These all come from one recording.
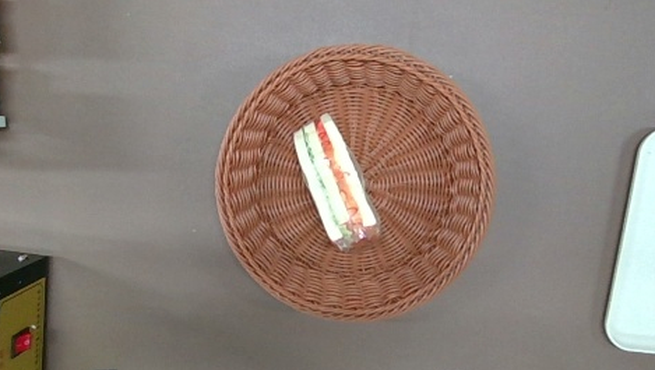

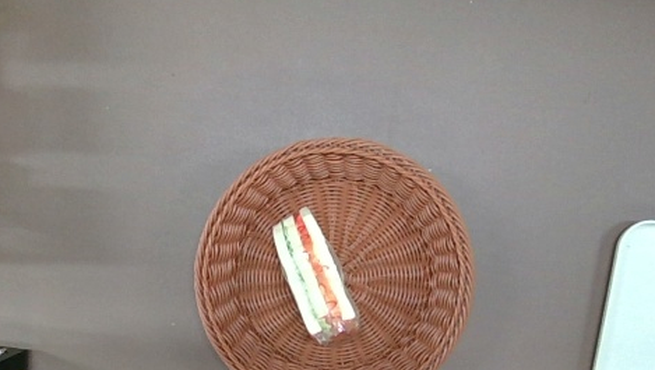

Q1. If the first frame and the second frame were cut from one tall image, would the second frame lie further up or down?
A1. Up.

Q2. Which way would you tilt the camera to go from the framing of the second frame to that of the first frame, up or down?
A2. Down.

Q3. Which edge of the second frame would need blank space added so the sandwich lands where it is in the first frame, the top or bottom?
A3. Bottom.

